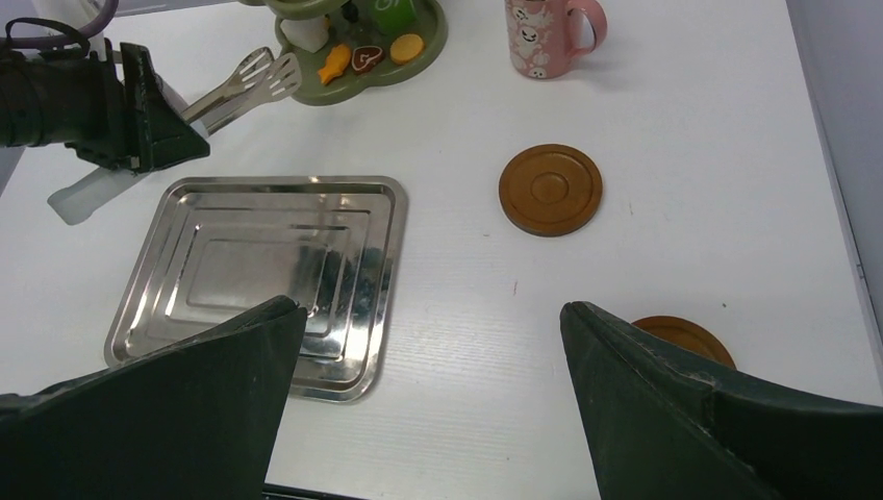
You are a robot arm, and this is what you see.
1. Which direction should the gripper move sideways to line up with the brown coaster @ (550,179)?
right
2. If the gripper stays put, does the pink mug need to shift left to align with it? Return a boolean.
true
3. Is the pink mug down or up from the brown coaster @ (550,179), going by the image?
up
